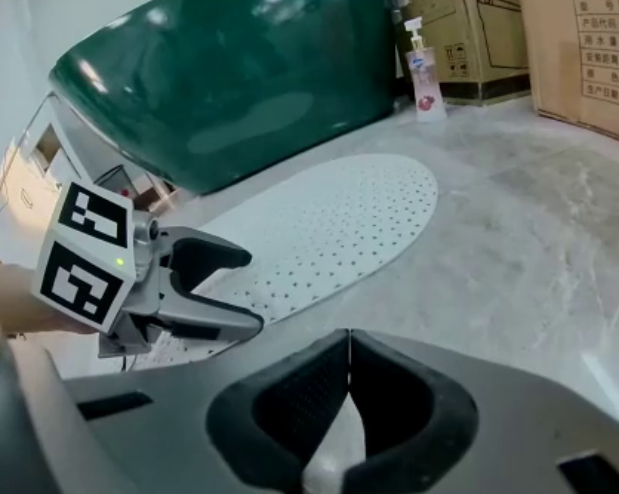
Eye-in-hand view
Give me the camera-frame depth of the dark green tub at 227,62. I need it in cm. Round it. 45 centimetres.
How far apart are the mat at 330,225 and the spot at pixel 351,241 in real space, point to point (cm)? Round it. 5 centimetres.
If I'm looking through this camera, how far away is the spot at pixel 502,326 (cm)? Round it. 11 centimetres.
